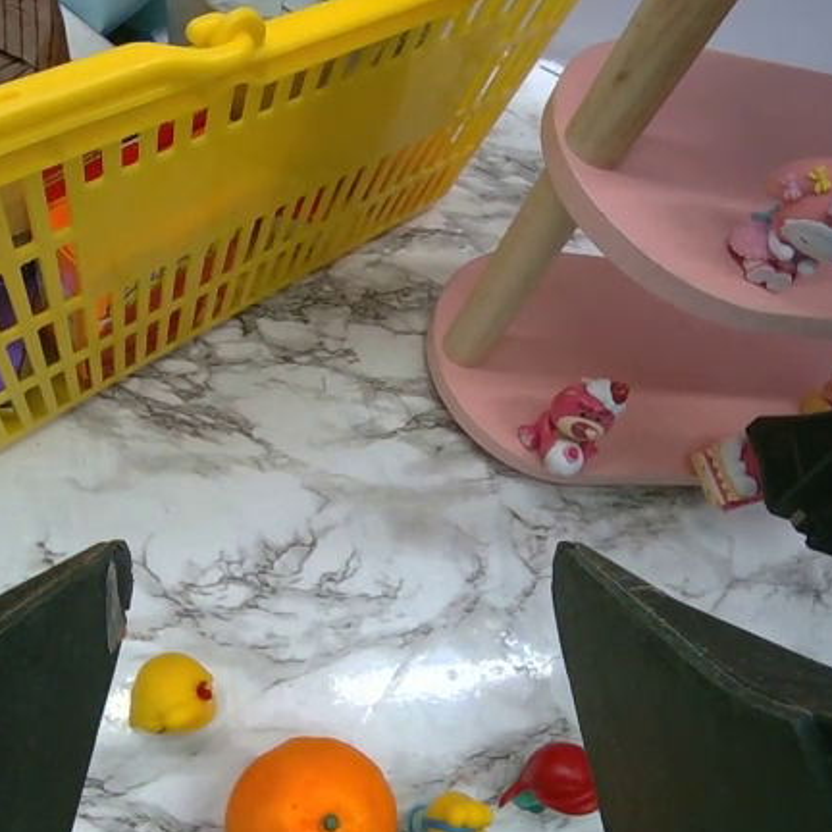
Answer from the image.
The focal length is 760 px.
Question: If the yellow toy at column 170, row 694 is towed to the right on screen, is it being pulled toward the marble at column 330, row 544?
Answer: Yes.

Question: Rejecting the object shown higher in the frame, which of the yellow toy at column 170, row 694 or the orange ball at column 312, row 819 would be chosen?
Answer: The orange ball.

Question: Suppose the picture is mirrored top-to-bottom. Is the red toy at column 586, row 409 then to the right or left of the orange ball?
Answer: Right.

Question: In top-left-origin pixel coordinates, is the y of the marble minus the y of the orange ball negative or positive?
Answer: Negative.

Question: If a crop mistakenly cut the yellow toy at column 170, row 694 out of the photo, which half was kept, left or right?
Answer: Right.

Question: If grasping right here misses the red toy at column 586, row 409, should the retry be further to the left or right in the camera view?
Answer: Right.

